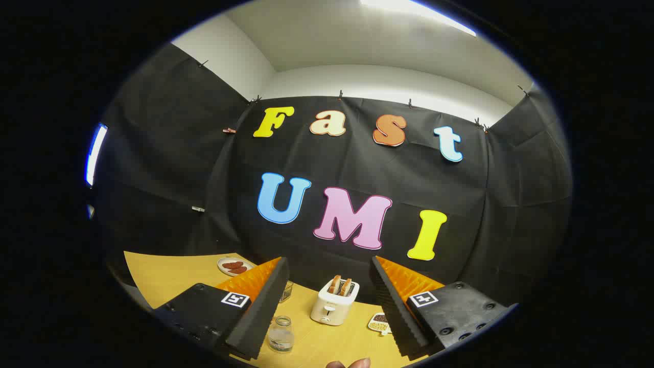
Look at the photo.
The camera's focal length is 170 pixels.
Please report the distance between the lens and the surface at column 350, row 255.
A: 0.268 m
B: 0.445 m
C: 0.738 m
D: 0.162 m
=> C
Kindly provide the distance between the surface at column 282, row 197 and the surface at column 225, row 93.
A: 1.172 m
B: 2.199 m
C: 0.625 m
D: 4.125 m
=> A
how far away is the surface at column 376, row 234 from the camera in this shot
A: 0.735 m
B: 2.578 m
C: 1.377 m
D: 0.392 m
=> A
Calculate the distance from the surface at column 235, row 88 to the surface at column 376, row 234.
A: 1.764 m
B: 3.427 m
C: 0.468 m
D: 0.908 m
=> A
